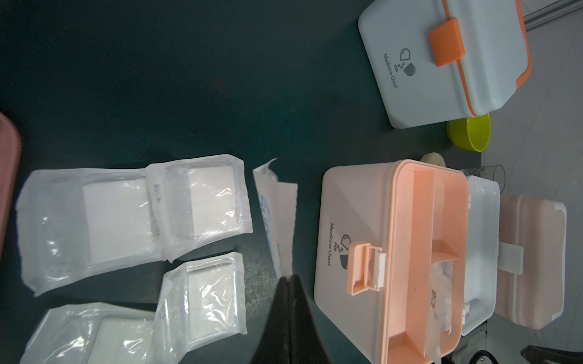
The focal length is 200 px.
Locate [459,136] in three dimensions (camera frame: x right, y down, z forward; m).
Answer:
(0.385, -0.086, 0.457)

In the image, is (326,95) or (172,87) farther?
(326,95)

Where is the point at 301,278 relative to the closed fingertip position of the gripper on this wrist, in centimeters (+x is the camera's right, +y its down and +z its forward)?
(1.9, 9.3, 21.3)

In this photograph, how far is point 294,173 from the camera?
30.2 cm

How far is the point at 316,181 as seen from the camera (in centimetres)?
32.0

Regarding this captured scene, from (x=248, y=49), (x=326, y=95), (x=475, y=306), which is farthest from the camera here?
(x=475, y=306)

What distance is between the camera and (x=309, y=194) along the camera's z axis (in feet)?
1.03

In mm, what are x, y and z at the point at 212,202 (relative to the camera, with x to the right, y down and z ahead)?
(-91, 28, 246)

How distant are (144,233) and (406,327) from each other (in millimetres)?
326

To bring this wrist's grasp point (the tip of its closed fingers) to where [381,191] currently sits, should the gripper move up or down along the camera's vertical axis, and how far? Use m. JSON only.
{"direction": "up", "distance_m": 0.036}

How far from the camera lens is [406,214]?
0.26 m

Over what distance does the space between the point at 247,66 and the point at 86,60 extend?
161 millimetres

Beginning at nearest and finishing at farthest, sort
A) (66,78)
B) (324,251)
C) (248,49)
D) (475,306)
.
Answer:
(66,78) < (248,49) < (324,251) < (475,306)

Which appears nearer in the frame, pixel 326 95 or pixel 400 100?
pixel 326 95

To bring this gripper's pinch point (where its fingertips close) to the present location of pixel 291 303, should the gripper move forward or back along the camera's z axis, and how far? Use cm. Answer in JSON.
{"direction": "back", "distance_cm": 1.9}

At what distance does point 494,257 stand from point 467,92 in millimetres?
287

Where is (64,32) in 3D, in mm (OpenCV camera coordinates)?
(-207, -126, 188)

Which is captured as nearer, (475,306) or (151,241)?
(151,241)

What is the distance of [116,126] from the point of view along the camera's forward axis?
0.21m

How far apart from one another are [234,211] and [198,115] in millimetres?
117

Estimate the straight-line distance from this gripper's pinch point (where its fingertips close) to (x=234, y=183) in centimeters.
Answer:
18.1

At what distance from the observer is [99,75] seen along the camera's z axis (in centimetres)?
20.0

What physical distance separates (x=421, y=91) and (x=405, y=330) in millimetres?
323

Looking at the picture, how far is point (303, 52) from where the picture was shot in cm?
30.7

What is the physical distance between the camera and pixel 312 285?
318mm

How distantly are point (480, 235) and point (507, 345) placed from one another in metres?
0.44

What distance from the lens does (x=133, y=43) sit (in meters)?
0.21
